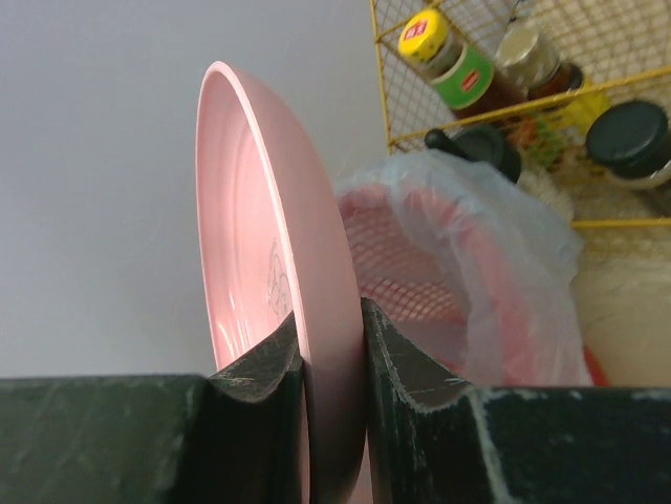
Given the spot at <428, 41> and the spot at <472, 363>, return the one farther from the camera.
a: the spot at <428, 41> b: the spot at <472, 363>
a
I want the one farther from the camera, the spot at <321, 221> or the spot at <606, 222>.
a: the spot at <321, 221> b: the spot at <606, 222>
b
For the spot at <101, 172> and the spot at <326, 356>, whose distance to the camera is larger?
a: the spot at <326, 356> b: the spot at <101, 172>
b
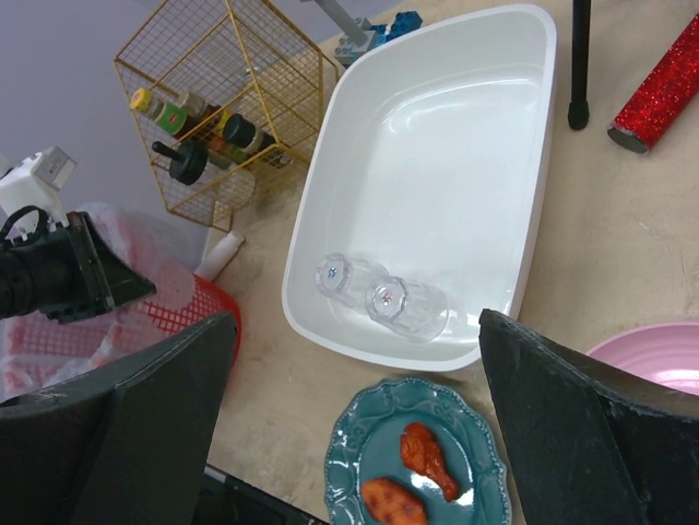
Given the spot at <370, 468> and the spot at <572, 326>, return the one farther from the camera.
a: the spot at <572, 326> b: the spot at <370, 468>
b
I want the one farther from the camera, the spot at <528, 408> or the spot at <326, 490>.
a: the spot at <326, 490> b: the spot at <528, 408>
a
